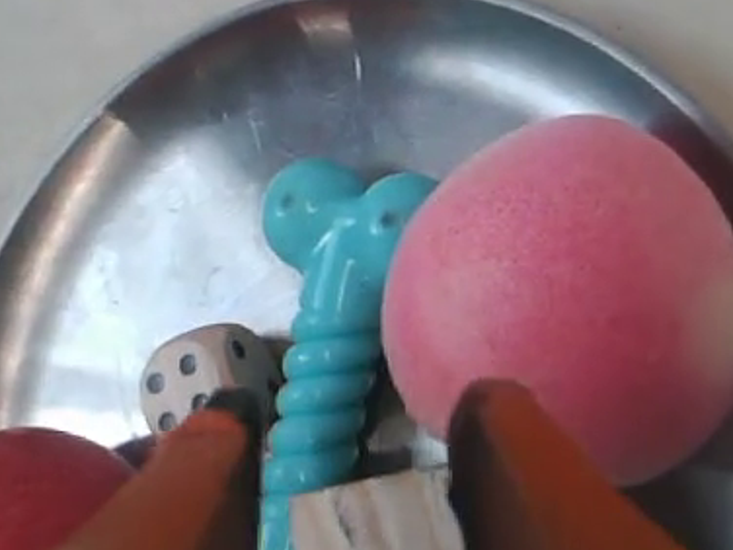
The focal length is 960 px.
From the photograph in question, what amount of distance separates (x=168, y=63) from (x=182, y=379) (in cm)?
10.2

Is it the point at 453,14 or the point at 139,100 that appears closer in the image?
the point at 453,14

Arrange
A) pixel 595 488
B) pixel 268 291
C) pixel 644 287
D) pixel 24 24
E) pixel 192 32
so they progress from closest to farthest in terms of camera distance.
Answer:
pixel 595 488
pixel 644 287
pixel 268 291
pixel 192 32
pixel 24 24

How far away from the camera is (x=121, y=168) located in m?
0.306

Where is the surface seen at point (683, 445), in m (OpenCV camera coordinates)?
(0.060, 0.032, 0.186)

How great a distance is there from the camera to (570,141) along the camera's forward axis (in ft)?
0.627

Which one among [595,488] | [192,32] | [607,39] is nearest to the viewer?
[595,488]

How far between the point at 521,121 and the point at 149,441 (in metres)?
0.140

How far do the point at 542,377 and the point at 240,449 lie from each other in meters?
0.085

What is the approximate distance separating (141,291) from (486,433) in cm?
20.9

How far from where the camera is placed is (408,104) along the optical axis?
0.270 m

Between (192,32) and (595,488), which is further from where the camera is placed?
(192,32)

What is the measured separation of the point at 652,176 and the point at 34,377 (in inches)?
8.08

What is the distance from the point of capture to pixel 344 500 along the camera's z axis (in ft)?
0.688

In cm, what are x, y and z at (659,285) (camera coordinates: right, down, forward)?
(5.3, 0.2, 17.5)

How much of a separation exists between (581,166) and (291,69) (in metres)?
0.127

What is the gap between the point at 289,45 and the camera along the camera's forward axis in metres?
0.284

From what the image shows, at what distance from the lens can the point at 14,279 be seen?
0.308 metres

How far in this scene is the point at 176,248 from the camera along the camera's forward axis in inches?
11.71

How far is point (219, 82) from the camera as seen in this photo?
29.3 centimetres

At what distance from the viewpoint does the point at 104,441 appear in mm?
294

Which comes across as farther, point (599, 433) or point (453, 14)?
point (453, 14)

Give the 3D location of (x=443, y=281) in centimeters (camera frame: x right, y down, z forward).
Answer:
(1.5, 0.1, 18.3)
